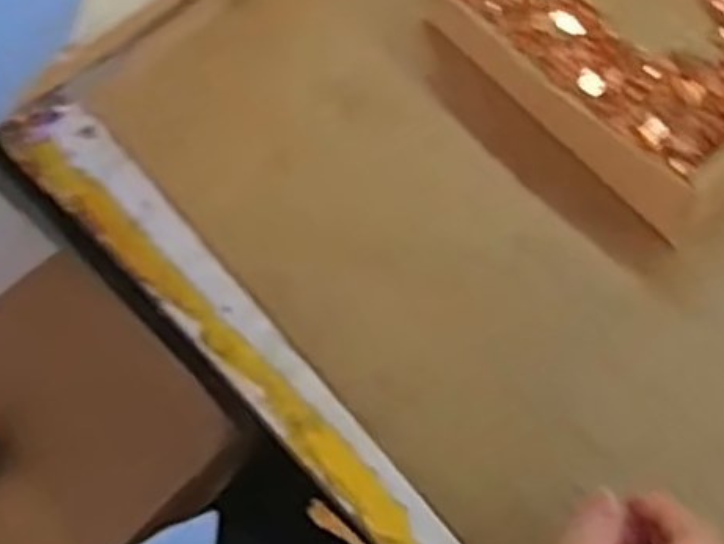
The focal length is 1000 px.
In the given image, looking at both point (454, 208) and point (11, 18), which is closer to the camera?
point (11, 18)

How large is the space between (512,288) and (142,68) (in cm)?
25.9

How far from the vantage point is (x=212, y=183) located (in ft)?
1.872

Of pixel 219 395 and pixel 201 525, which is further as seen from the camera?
pixel 219 395

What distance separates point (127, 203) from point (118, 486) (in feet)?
1.367

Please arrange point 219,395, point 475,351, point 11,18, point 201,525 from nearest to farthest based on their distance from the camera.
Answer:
1. point 11,18
2. point 475,351
3. point 201,525
4. point 219,395

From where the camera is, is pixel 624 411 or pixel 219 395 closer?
pixel 624 411

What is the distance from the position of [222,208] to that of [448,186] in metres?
0.126

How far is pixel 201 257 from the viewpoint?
1.829 feet

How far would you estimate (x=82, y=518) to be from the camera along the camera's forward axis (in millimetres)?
916

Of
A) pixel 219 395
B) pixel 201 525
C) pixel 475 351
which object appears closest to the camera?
pixel 475 351

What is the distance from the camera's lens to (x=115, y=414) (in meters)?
0.926

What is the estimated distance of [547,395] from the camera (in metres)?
0.491

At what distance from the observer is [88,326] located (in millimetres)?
939

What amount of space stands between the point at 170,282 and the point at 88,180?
0.277 ft

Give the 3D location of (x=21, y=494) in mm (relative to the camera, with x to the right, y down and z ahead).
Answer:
(-292, 192, 928)

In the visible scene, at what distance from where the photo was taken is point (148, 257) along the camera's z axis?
0.560m

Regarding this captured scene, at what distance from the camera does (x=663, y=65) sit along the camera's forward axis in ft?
1.692

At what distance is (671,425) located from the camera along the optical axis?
0.465 metres

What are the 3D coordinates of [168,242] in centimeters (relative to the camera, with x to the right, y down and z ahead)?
(-10.3, -1.6, 56.3)

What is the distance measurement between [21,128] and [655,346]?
1.248 ft

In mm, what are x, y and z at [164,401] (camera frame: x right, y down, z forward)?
(-171, 114, 920)

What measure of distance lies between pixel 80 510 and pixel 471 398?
526mm
